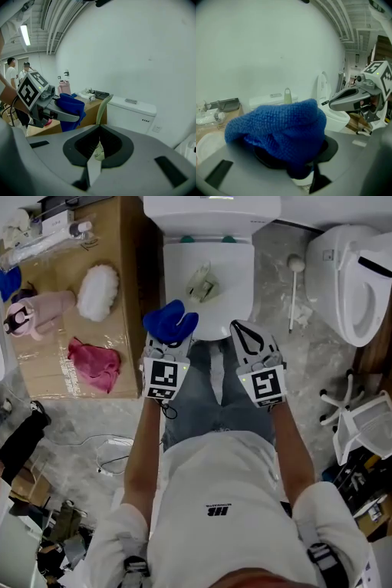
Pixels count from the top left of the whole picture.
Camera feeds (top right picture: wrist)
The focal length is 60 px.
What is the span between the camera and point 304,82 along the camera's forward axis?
0.791 metres

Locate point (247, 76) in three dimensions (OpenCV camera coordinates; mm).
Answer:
(-386, -177, 387)

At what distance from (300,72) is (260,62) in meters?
0.465

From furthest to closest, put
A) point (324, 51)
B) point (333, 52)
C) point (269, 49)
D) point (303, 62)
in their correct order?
point (333, 52)
point (324, 51)
point (303, 62)
point (269, 49)

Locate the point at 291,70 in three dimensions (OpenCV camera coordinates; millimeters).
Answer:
(-23, -309, 613)

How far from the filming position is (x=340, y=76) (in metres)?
1.783

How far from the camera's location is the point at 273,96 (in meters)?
0.401

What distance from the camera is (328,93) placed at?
1071 mm

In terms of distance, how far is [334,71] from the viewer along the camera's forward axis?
1.352 meters

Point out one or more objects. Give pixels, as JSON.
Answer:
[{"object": "cloth", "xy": [281, 128]}]

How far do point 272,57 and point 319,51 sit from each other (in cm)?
84.1

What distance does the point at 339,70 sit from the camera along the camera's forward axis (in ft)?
5.444

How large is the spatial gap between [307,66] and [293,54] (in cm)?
27.0

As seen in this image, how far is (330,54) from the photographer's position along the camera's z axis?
100.9 cm

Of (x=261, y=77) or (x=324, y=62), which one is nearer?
(x=261, y=77)

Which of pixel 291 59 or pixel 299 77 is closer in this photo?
pixel 291 59

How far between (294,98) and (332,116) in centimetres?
66.1

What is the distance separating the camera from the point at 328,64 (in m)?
1.049
